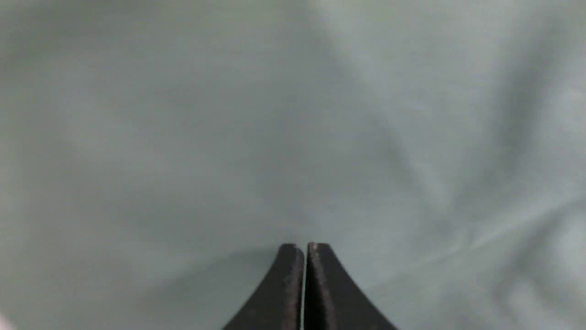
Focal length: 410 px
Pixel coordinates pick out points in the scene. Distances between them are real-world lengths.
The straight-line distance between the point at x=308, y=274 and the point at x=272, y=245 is 53 mm.
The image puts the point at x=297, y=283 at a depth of 94 mm.
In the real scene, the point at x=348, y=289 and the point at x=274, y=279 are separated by 17 mm, point to point.
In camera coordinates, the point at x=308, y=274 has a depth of 103 mm.
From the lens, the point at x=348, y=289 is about 89 mm away.
